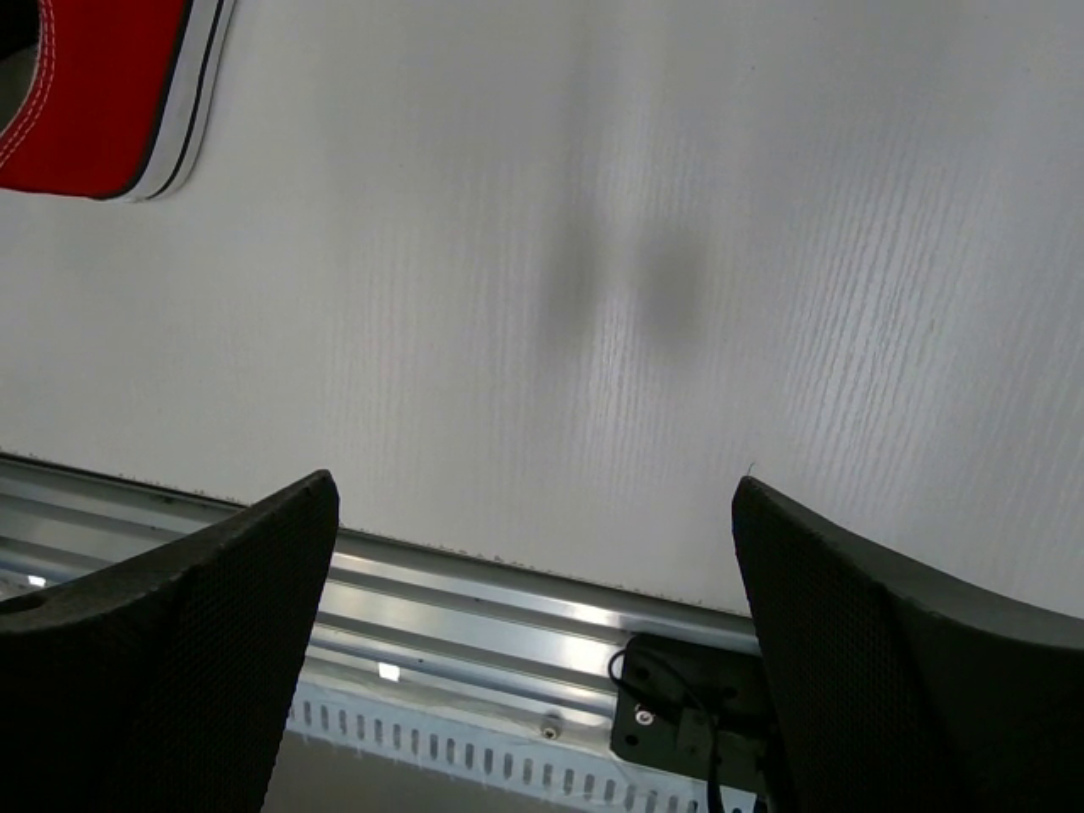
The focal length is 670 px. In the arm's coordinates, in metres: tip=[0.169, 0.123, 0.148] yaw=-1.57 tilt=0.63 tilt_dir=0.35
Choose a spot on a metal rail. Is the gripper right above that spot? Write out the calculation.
Metal rail: at (508, 593)
Spot straight below the gripper: (619, 360)
Gap right in the picture ≈ -0.050 m
Gap up in the picture ≈ -0.120 m
Picture right, in the arm's axes = (cos(yaw), sin(yaw)) = (cos(-1.57), sin(-1.57)) = (0.001, -1.000)
Picture up, in the arm's axes = (-sin(yaw), cos(yaw)) = (1.000, 0.001)
Move = gap right × picture right + gap up × picture up = -0.050 × (0.001, -1.000) + (-0.120) × (1.000, 0.001) = (-0.120, 0.050) m
New position = tip + move = (0.169, 0.123) + (-0.120, 0.050) = (0.049, 0.173) m
Length of the move = √((-0.120)² + 0.050²) = 0.130 m
Lined up (within 0.02 m)? 0.130 ≥ 0.02, so no
